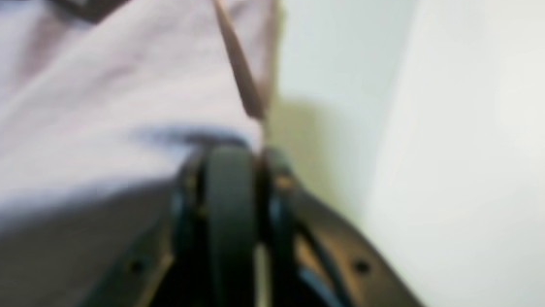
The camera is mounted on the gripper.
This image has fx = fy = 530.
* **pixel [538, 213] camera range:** 27.9 cm
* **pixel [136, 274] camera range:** 8.1 cm
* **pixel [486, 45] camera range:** 33.0 cm
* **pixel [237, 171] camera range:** 10.4 cm
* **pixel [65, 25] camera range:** 25.6 cm
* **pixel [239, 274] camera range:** 9.3 cm
